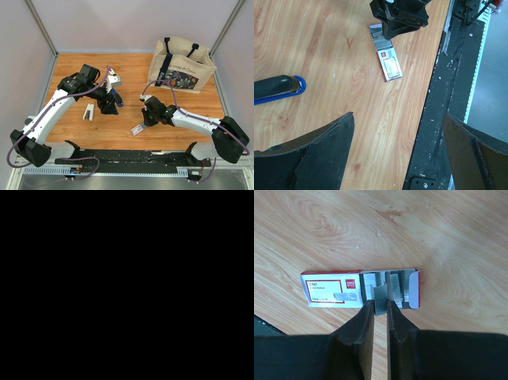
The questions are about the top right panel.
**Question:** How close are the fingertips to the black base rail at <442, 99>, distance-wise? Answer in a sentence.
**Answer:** The distance separating the black base rail at <442, 99> from the fingertips is 29.8 cm.

